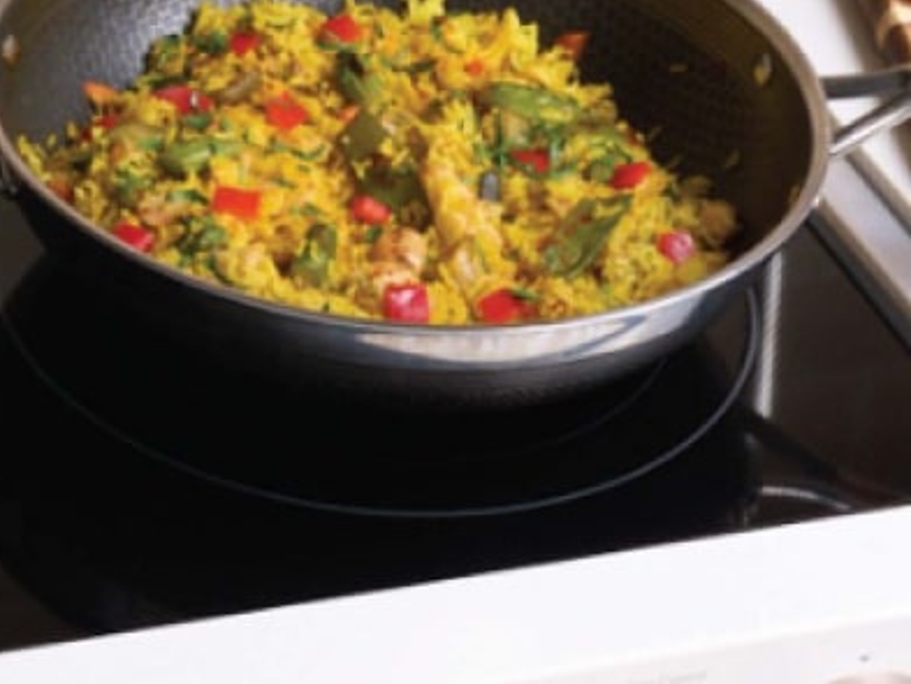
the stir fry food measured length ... 0.26 metres
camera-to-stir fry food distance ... 1.21 metres
